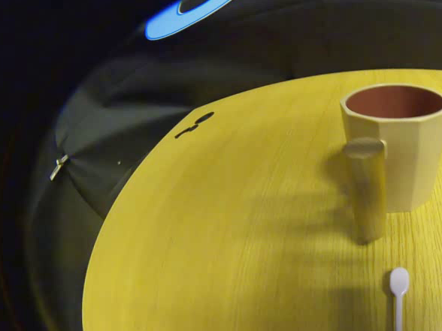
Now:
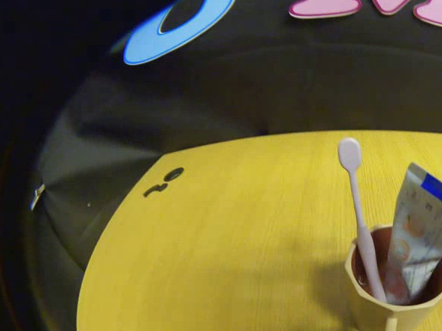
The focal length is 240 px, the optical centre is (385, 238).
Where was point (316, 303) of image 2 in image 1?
[328, 186]
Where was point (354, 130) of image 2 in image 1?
[377, 69]
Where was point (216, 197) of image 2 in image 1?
[245, 125]
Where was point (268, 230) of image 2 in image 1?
[291, 138]
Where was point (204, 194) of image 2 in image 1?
[233, 126]
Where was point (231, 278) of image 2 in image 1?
[249, 176]
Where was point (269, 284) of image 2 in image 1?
[285, 175]
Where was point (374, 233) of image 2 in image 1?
[377, 93]
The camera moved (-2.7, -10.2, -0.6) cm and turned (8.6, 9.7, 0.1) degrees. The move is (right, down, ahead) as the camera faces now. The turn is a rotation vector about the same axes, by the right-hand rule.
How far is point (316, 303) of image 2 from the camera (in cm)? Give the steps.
Same point in image 1: (328, 186)
Lens distortion: too large to triangulate
Estimated depth ~ 23.6 cm
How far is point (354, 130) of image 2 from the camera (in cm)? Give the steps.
Same point in image 1: (377, 69)
Lens distortion: too large to triangulate
Estimated depth ~ 50.1 cm
